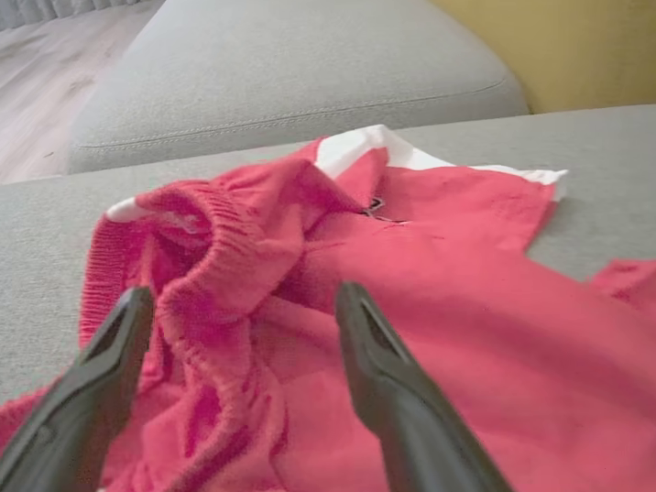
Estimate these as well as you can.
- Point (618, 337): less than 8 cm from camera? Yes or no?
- no
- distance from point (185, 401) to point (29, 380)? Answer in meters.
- about 0.092 m
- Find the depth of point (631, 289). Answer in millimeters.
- about 189 mm
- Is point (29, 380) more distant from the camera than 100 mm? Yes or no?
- yes
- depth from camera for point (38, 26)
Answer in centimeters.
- about 295.5 cm
